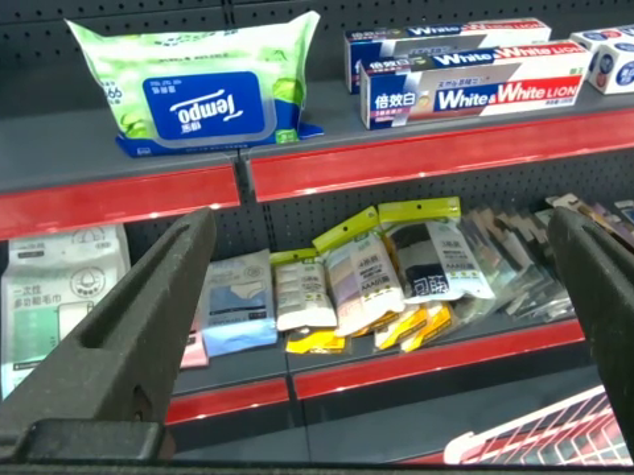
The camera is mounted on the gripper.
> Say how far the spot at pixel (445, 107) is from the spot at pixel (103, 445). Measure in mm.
426 millimeters.
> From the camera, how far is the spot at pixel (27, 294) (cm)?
71.6 centimeters.
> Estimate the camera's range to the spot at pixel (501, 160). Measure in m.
0.434 meters.
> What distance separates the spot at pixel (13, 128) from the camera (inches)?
19.1 inches.
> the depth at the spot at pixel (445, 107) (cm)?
42.7 centimeters.
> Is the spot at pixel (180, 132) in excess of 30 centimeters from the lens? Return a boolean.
True
